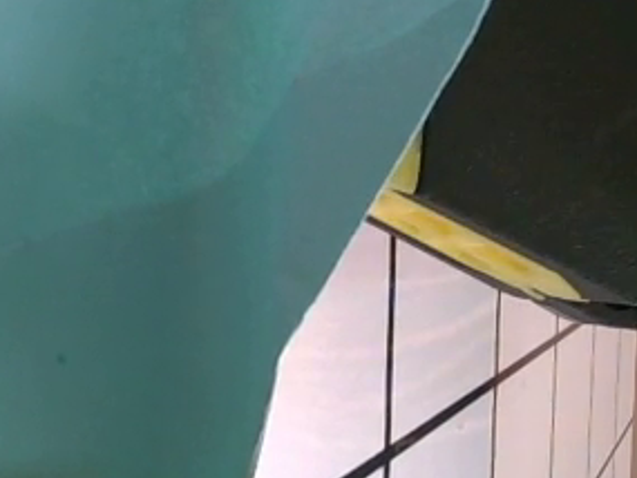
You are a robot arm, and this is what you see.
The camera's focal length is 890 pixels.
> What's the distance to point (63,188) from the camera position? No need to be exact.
11 centimeters
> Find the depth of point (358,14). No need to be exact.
11 centimeters
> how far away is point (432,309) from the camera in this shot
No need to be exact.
25 centimeters
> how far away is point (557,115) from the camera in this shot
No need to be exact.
12 centimeters
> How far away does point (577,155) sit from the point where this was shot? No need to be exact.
12 centimeters
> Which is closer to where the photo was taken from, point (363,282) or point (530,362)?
point (363,282)
